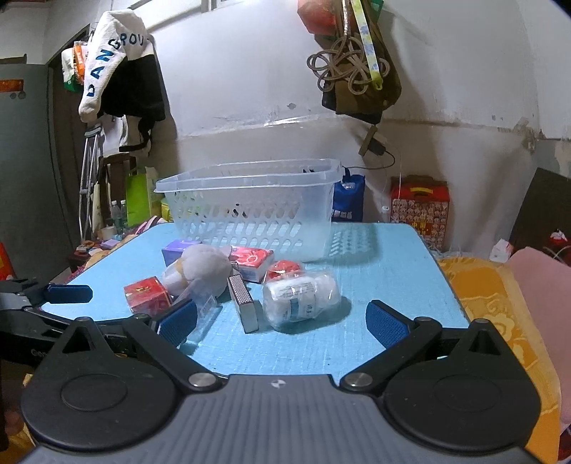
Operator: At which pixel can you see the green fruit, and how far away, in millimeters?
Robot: Not in the image.
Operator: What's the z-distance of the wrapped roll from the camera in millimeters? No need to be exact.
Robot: 241
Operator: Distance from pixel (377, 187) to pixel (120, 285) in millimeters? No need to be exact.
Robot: 1028
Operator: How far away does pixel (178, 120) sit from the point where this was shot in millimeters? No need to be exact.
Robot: 1216
